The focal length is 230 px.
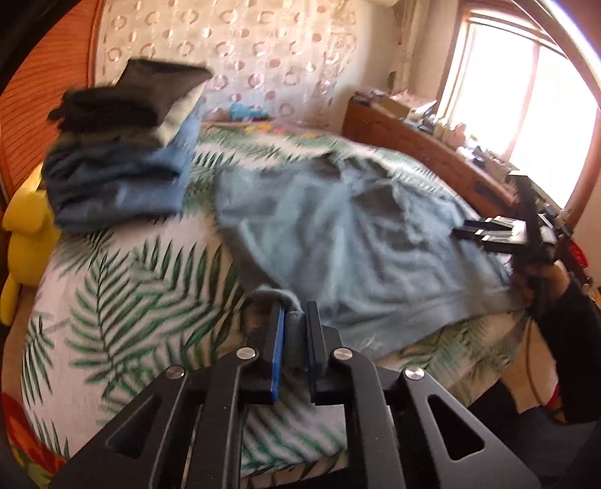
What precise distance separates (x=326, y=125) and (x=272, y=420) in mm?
2313

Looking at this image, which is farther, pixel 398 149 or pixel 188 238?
pixel 398 149

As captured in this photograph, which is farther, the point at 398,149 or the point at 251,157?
the point at 398,149

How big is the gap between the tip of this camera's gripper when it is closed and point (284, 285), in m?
0.03

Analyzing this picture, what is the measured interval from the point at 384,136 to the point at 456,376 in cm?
188.6

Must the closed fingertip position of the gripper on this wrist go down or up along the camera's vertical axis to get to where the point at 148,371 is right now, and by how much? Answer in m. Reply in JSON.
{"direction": "down", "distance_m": 0.033}

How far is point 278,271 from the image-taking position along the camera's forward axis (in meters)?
0.17

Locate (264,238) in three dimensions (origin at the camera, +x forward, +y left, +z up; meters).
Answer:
(0.186, 0.024, 0.013)

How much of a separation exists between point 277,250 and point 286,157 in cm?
20.3

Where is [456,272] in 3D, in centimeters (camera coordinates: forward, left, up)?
(21.2, -17.8, -1.9)

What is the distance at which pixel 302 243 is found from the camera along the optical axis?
7.56 inches

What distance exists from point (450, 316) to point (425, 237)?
0.356 feet

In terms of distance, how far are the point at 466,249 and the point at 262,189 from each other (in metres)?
0.27

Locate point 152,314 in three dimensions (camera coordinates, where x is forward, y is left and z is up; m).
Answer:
(0.129, 0.093, -0.039)

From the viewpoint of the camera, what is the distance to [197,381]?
0.07 metres

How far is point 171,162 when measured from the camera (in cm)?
17.5

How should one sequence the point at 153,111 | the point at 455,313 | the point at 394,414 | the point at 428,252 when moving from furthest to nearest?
the point at 428,252 > the point at 455,313 > the point at 153,111 > the point at 394,414

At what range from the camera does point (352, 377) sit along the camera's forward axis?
6.5 centimetres

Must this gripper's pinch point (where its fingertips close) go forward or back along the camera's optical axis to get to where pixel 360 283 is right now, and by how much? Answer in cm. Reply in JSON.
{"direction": "forward", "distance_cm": 4.8}

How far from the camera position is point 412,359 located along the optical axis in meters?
0.14

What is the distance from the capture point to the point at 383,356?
0.14 m

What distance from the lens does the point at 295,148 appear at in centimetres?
36.3

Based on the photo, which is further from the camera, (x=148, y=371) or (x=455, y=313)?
(x=455, y=313)

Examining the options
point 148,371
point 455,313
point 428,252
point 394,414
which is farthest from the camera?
point 428,252

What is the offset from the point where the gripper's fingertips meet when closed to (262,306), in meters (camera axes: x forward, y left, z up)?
(0.021, 0.021, 0.000)

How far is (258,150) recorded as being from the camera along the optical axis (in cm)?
33.2

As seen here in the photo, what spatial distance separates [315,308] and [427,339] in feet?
0.37
